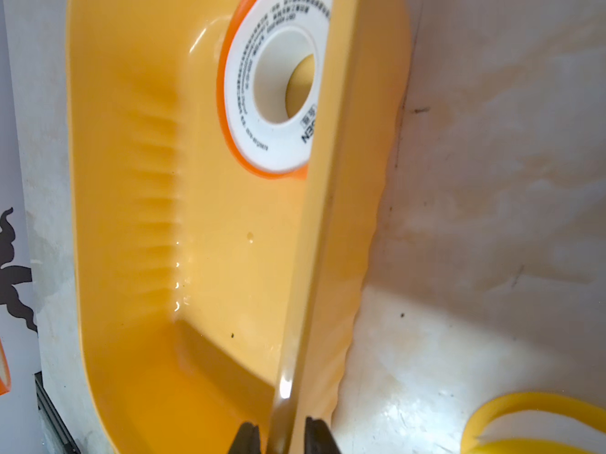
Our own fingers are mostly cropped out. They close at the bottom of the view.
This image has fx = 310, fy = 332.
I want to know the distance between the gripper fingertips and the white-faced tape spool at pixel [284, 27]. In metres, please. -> 0.141 metres
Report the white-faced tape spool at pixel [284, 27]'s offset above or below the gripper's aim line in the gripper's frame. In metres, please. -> up by 0.112 metres
